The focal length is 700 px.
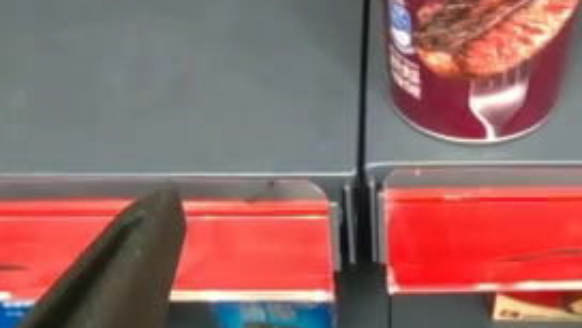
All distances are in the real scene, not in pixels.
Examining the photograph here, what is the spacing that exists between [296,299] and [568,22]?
141 mm

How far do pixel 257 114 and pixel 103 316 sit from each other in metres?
0.191

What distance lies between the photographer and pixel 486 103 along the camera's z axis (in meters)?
0.235

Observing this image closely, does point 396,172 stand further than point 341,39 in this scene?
No

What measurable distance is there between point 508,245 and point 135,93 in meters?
0.160

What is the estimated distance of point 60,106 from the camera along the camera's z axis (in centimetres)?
30.0

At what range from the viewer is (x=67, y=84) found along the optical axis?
0.308 m

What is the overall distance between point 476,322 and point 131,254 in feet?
2.032

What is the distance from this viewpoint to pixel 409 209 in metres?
0.248

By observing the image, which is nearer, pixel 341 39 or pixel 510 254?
pixel 510 254

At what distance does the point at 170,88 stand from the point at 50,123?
4.7 cm

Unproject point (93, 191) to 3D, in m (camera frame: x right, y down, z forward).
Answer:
(-0.071, 0.011, 0.272)

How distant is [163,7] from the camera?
1.106ft

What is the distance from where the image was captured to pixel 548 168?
9.39 inches

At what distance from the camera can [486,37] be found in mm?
216

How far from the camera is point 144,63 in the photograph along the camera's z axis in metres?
0.311

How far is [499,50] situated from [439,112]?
0.114 ft

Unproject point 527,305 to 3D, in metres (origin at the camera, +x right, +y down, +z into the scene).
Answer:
(0.224, 0.134, 0.634)

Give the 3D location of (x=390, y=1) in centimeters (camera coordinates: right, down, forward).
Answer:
(3.3, -5.3, 23.3)

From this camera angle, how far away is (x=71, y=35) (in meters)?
0.331
